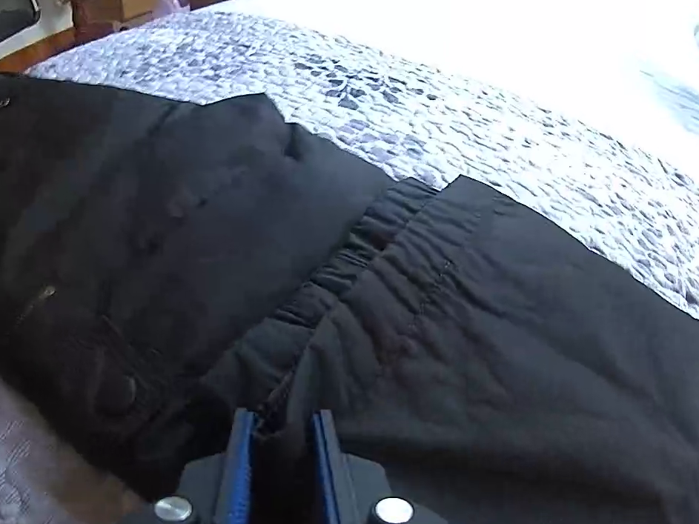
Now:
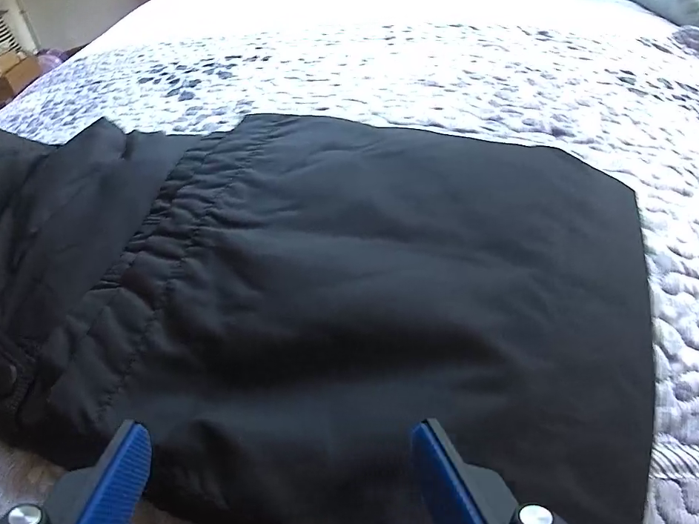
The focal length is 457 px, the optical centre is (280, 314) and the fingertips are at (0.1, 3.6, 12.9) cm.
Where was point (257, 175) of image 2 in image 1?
[493, 253]
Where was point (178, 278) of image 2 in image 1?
[414, 338]
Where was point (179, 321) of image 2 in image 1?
[409, 390]
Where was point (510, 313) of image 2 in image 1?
[681, 486]
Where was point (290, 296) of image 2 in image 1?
[533, 407]
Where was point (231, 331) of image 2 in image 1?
[473, 423]
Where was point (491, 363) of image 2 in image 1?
out of view
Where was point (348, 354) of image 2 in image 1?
[569, 483]
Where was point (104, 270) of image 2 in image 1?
[280, 296]
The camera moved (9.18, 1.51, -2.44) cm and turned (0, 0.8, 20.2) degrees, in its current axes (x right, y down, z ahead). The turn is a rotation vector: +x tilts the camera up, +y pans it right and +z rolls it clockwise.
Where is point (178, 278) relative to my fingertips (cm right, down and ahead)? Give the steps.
Match in image 1: (414, 338)
Lens distortion: small
With the camera's turn undone = (414, 338) rotated by (0, -0.8, -20.2) degrees = (407, 291)
Disparity in x = 407 − 178 = 229 px
Pixels from centre = 407 − 280 = 127 px
Depth = (focal length × move right − pixels from centre × move ahead) ÷ disparity = (457 × 9.18 − 127 × (-2.44)) ÷ 229 = (4195.26 − (-309.88)) ÷ 229 = 4505.14 ÷ 229 = 19.7 cm
Right of the camera = (x − centre x) × depth ÷ focal length = (178 − 280) × 19.7 ÷ 457 = -4.4 cm
Down from the camera = (y − centre y) × depth ÷ focal length = (278 − 314) × 19.7 ÷ 457 = -1.6 cm
Offset = (right, down, depth) − fingertips = (-4.4, -1.6, 19.7) − (0.1, 3.6, 12.9) = (-4.5, -5.2, 6.8) cm
If I closed now, would that point be between the fingertips? no
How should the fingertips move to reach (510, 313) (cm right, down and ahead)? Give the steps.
Match in image 1: (681, 486)
Lens distortion: too large to triangulate
Depth by eye ≈ 14.4 cm
Right of the camera ≈ 8.0 cm
Down from the camera ≈ -0.1 cm
Offset = (right, down, depth) − fingertips = (8.0, -0.1, 14.4) − (0.1, 3.6, 12.9) = (7.9, -3.7, 1.5) cm
If I closed now, would that point be between the fingertips? no
